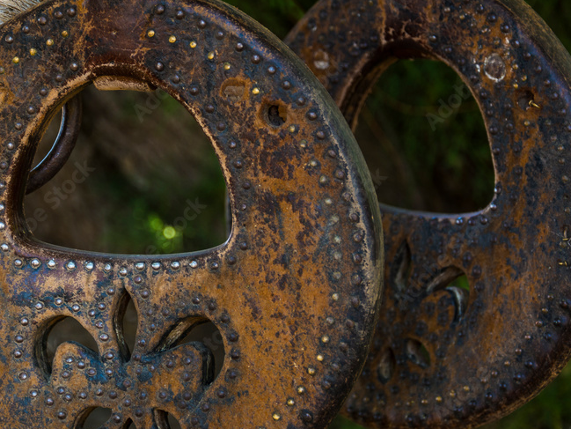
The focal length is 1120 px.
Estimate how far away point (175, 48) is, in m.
0.477
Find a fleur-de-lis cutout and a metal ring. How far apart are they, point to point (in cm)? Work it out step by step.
Fleur-de-lis cutout: pixel (130, 389), depth ~ 49.2 cm
Metal ring: pixel (37, 171), depth ~ 52.8 cm
Gap across the image ~ 10.9 cm
Depth gap = 52.8 - 49.2 = 3.6 cm
Straight-line distance = sqrt(gap across the image**2 + depth gap**2) = sqrt(10.9**2 + 3.6**2) = 11.5 cm
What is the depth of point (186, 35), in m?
0.476
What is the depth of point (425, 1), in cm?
54.9
